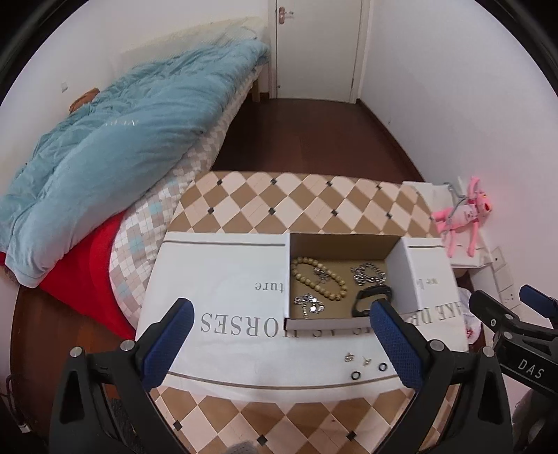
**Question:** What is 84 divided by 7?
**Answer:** 84 divided by 7 is 12.

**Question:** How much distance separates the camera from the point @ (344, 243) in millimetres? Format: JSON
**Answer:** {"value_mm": 307}

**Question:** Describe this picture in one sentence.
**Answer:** A table with a diamond-patterned border stands in a bedroom, holding an open box of jewelry-like items, a few small loose pieces and a pink toy animal, with a bed to the left and black gripper parts in the foreground.

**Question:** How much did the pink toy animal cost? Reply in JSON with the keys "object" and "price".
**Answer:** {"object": "pink toy animal", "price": "can't tell from the photo"}

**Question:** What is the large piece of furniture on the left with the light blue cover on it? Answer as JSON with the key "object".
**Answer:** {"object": "bed"}

